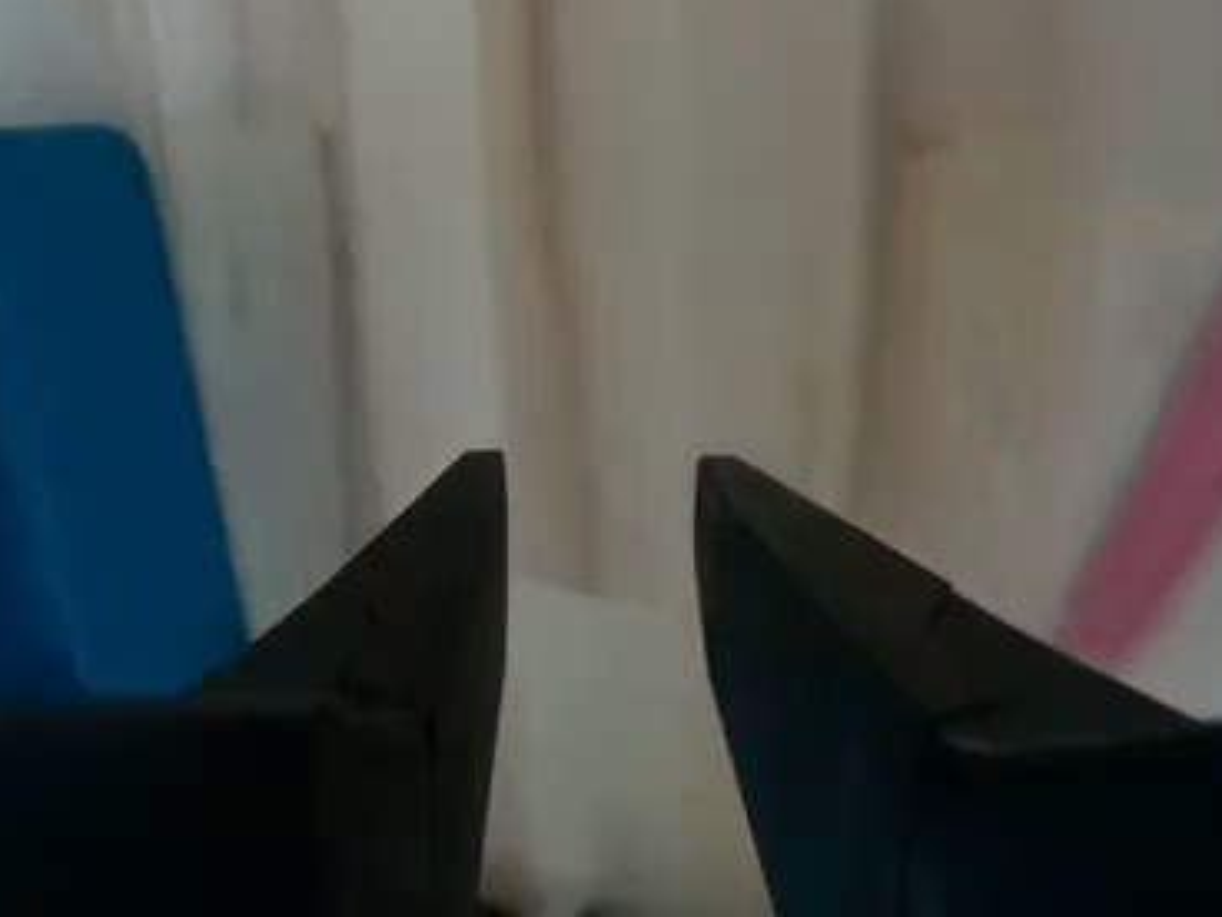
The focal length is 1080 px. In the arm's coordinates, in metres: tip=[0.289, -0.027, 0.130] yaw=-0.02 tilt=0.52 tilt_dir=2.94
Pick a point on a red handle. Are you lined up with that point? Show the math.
Red handle: at (1220, 423)
Going straight down, the gripper lands at: (905, 267)
Gap right in the image: about 0.061 m
Gap up in the image: about -0.024 m
Image right, in the arm's axes = (cos(yaw), sin(yaw)) = (cos(-0.02), sin(-0.02)) = (1.000, -0.020)
Image up, in the arm's axes = (-sin(yaw), cos(yaw)) = (0.020, 1.000)
Move = gap right * image right + gap up * image up = 0.061 * (1.000, -0.020) + (-0.024) * (0.020, 1.000) = (0.061, -0.025) m
Target = tip + move = (0.289, -0.027) + (0.061, -0.025) = (0.350, -0.052) m
Length of the move = sqrt(0.061^2 + (-0.025)^2) = 0.066 m
Lined up (within 0.02 m)? 0.066 >= 0.02, so no
